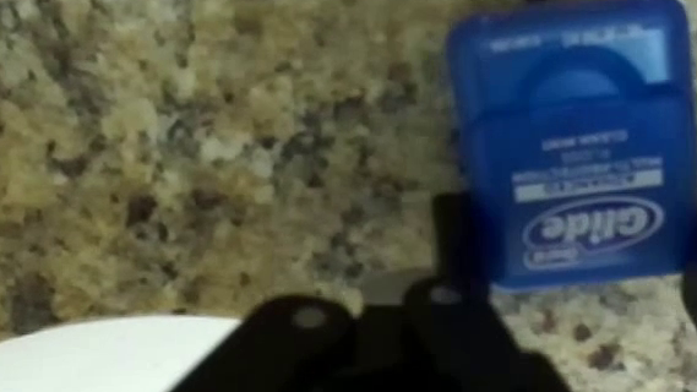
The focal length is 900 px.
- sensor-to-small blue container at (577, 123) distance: 141mm
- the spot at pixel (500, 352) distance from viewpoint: 106mm
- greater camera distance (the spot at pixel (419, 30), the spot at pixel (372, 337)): The spot at pixel (419, 30)
